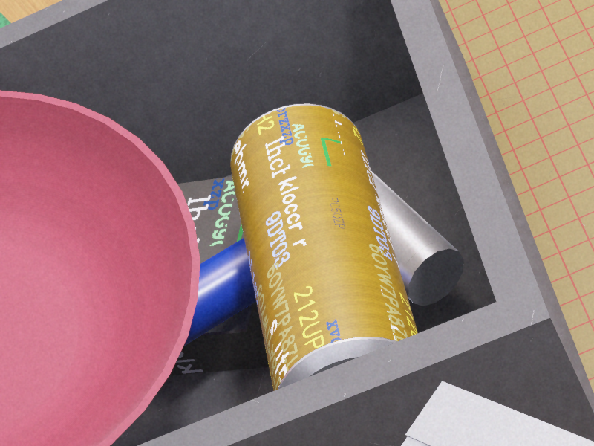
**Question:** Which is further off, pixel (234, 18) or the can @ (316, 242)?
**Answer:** pixel (234, 18)

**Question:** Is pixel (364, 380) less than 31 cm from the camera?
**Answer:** no

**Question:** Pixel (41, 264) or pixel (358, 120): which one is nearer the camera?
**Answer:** pixel (41, 264)

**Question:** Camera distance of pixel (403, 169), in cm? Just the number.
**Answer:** 73.4

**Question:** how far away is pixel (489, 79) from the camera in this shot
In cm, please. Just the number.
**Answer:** 75.4

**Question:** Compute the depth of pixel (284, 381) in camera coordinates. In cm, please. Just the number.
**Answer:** 55.4

